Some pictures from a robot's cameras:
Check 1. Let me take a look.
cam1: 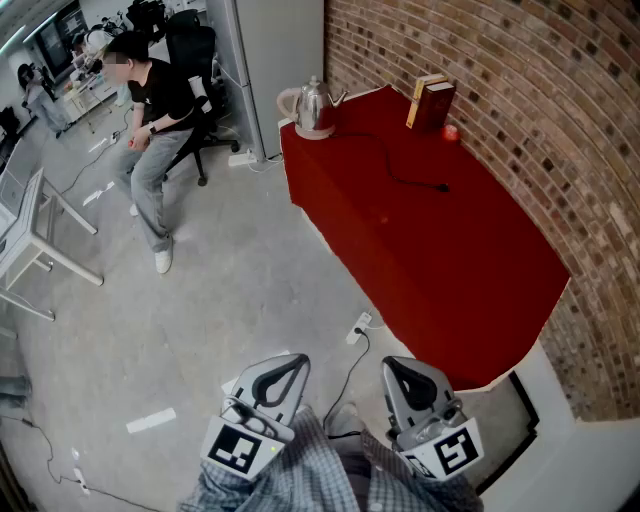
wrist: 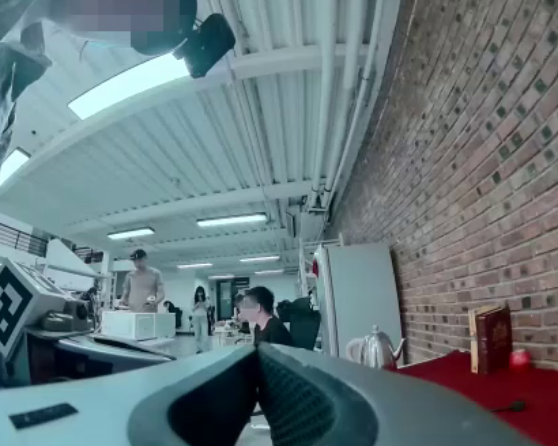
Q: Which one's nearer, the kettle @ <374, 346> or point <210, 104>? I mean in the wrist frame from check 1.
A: kettle @ <374, 346>
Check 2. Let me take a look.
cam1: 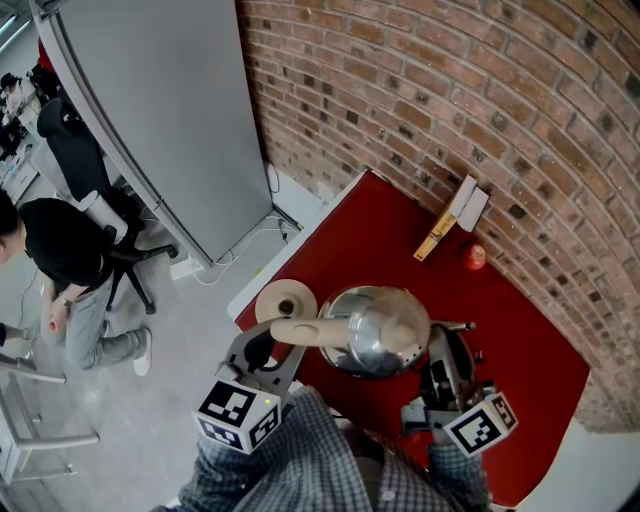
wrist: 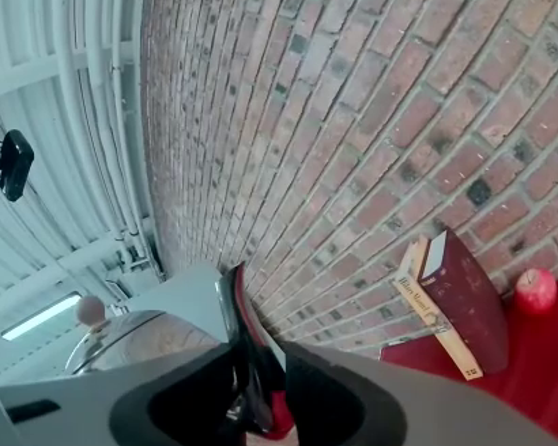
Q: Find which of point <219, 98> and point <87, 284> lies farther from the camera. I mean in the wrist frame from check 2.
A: point <87, 284>
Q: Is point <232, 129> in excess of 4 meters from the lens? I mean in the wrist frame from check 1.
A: no
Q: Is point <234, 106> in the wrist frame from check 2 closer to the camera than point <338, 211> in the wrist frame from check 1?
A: yes
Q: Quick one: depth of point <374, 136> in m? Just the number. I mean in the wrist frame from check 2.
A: 0.38
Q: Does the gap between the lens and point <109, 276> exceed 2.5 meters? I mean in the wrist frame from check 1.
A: yes
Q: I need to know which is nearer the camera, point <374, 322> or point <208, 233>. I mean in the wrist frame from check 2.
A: point <374, 322>
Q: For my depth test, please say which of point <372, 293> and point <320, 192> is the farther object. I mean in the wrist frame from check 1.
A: point <320, 192>
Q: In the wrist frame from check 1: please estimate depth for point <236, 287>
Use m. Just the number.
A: 4.45
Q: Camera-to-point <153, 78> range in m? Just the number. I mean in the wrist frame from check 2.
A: 0.86
